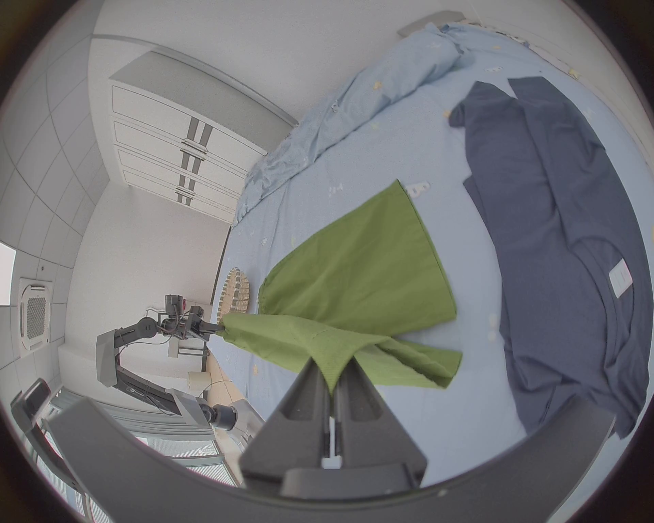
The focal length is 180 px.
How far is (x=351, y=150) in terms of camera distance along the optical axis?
0.461 m

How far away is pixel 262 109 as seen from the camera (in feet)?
3.918

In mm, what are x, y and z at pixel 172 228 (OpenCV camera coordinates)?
(-2337, -518, 2141)

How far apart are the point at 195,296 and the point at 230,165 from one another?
2469 mm

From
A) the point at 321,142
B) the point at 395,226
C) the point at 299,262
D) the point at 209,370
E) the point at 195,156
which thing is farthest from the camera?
the point at 209,370

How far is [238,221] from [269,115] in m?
0.998

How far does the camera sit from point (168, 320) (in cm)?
39.3

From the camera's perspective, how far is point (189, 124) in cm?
88.5

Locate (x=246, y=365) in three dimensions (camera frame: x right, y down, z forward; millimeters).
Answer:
(-288, 371, 548)

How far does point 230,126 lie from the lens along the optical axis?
0.991m

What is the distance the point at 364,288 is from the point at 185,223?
10.029ft

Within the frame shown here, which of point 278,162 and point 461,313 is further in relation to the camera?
point 278,162

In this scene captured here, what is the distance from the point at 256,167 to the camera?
1.156 metres

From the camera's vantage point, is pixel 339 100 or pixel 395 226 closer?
pixel 395 226

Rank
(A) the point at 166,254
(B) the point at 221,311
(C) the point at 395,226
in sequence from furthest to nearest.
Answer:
(A) the point at 166,254 → (B) the point at 221,311 → (C) the point at 395,226

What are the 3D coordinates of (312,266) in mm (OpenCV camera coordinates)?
(-32, 10, 415)

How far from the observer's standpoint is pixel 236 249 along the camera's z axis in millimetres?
1037

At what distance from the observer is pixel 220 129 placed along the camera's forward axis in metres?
0.969

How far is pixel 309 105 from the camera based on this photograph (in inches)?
47.79

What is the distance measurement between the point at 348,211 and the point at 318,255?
0.403 ft

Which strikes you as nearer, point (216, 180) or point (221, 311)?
point (221, 311)

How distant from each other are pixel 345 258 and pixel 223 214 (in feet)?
7.891

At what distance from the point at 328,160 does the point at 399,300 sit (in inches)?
19.83
